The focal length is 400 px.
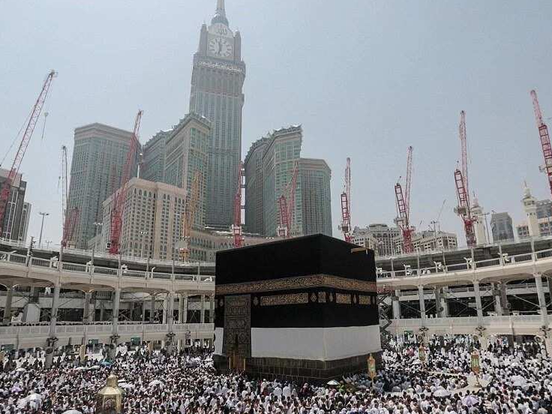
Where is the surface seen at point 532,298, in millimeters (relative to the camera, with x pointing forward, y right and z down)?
(50833, 33584, 12098)

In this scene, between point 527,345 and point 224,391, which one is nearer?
point 224,391

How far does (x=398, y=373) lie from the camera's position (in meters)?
18.7

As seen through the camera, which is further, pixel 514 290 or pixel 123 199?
pixel 123 199

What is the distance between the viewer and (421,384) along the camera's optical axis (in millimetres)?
15823

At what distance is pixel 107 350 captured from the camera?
29703 millimetres

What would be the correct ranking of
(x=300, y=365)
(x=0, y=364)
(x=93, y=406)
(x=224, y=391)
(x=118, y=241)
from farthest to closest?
(x=118, y=241), (x=0, y=364), (x=300, y=365), (x=224, y=391), (x=93, y=406)

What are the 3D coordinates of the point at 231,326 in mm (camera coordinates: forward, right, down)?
(22365, -2427, 6634)

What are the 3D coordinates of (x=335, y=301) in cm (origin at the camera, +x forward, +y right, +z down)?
(2018, 304, 478)

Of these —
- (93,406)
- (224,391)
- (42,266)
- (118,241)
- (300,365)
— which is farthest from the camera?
(118,241)

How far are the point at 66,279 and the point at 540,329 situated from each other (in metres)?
32.9

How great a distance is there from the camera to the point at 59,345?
27953 mm

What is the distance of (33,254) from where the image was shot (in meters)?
51.0

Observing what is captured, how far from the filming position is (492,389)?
1482 centimetres

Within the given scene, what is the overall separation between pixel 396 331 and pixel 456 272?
23.7 ft

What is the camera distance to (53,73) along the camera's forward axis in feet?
191

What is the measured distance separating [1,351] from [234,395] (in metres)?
18.4

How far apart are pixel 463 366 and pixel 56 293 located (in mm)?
27440

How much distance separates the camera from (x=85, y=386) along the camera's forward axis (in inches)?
669

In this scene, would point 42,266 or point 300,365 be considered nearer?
point 300,365

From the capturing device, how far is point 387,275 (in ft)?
145

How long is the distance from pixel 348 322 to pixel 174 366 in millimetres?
10329

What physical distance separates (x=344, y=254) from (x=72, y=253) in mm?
42743
